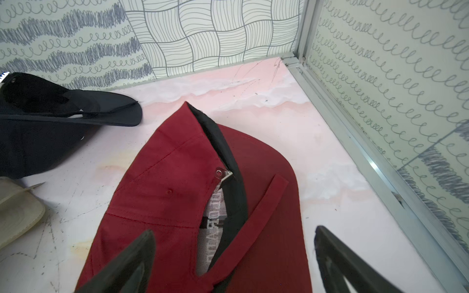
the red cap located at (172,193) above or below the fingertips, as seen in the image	above
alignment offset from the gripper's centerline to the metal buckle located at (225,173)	left 10 mm / down 32 mm
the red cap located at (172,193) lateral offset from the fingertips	left 73 mm
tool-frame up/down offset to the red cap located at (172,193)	down 50 mm
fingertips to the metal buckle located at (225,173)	106 mm
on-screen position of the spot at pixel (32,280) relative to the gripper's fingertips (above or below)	below
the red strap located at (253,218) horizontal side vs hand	right
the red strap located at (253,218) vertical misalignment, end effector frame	down 61 mm
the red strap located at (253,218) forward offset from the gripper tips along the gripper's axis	64 mm
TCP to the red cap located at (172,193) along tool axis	88 mm
